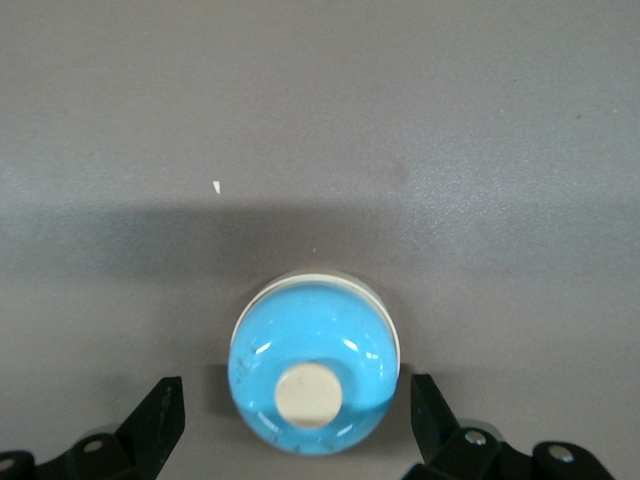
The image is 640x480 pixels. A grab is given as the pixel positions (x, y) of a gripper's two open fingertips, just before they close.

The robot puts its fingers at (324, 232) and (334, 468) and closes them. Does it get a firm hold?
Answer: Yes

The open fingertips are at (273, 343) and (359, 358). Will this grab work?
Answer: No

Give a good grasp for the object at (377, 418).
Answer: [[211, 331], [422, 370]]

